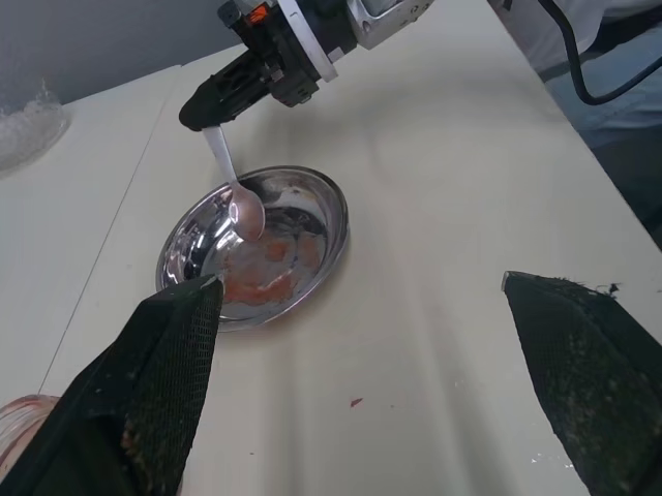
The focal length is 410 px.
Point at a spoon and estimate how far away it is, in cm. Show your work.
Pixel: (237, 185)
Opposite edges: (212, 128), (257, 239)
Apparent span = √((257 - 212)² + (239 - 128)²) = 120 px
Actual span ≈ 9.2 cm
Distance from the camera = focal length × actual span / apparent span = 410 × 9.2 / 120 = 31.4 cm
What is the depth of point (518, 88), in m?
0.324
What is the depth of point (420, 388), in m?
0.205
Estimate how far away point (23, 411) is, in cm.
16.9
